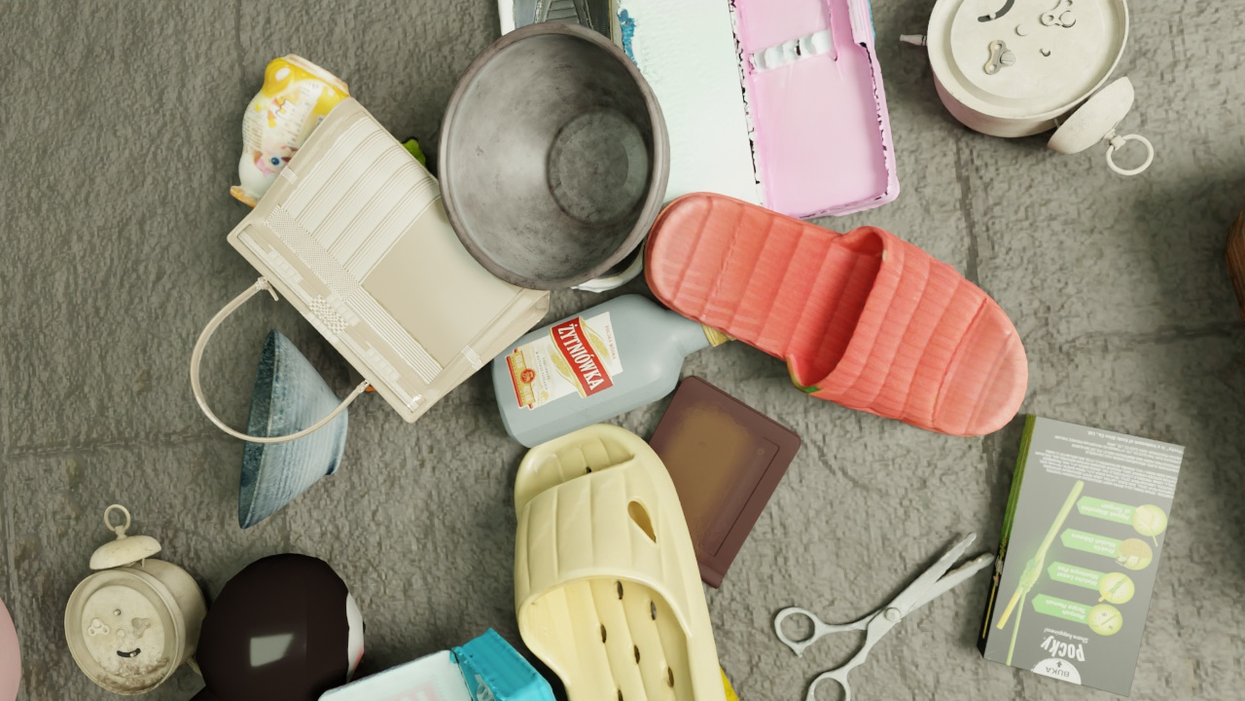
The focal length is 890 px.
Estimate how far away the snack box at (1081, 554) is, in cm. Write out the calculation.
Edges: (1108, 431), (1052, 678)
True size ≈ 15.0 cm
Apparent size = √((1108 − 1052)² + (678 − 431)²) = 253 px
Depth = focal length × true size ÷ apparent size = 890 × 15.0 ÷ 253 = 52.8 cm
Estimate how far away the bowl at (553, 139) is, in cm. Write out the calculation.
Edges: (553, 21), (553, 289)
True size ≈ 15.6 cm
Apparent size = 289 − 21 = 268 px
Depth = focal length × true size ÷ apparent size = 890 × 15.6 ÷ 268 = 51.8 cm
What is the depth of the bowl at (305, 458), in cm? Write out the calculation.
Edges: (276, 330), (246, 528)
True size ≈ 13.9 cm
Apparent size = √((276 − 246)² + (528 − 330)²) = 200 px
Depth = focal length × true size ÷ apparent size = 890 × 13.9 ÷ 200 = 61.9 cm
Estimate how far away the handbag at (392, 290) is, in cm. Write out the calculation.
Edges: (436, 181), (205, 415)
True size ≈ 20.4 cm
Apparent size = √((436 − 205)² + (415 − 181)²) = 329 px
Depth = focal length × true size ÷ apparent size = 890 × 20.4 ÷ 329 = 55.2 cm
